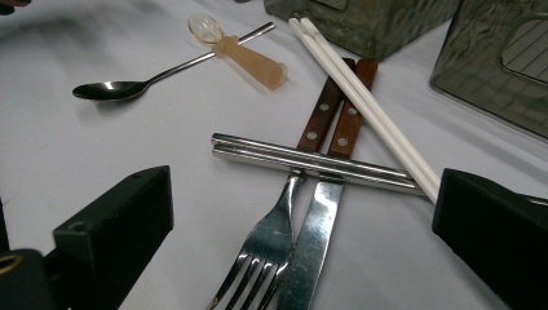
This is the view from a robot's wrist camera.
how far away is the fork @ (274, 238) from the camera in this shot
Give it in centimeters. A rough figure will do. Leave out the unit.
14

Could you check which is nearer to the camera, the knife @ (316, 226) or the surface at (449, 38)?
knife @ (316, 226)

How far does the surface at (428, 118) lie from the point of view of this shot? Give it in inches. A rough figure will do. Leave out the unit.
7

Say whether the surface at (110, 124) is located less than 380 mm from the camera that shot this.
Yes

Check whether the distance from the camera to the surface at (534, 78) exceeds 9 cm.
Yes

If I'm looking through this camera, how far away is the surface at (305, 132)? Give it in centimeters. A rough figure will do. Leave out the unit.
17

